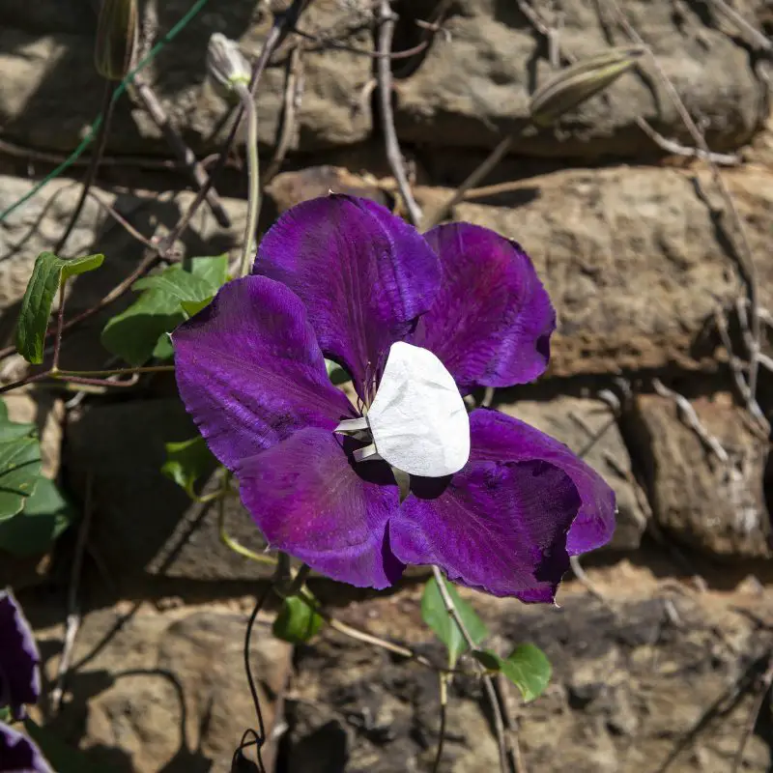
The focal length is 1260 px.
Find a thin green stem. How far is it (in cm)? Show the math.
Pixel: (252, 178)
Opposite edges: (243, 83), (248, 272)
Span in the image = √((248 - 243)² + (272 - 83)²) = 189 px
Real span ≈ 5.5 cm
Distance = focal length × real span / span in the image = 1260 × 5.5 / 189 = 36.7 cm
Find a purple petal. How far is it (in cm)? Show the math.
Pixel: (353, 276)
Opposite edges: (297, 207), (401, 338)
Span in the image = √((401 - 297)² + (338 - 207)²) = 167 px
Real span ≈ 4.3 cm
Distance = focal length × real span / span in the image = 1260 × 4.3 / 167 = 32.4 cm
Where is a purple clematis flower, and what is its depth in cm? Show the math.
Pixel: (401, 404)
Opposite edges: (254, 269), (563, 570)
Span in the image = √((563 - 254)² + (570 - 269)²) = 431 px
Real span ≈ 10.5 cm
Distance = focal length × real span / span in the image = 1260 × 10.5 / 431 = 30.7 cm
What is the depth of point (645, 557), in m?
0.472
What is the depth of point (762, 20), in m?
0.507
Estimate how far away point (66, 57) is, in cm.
42.3
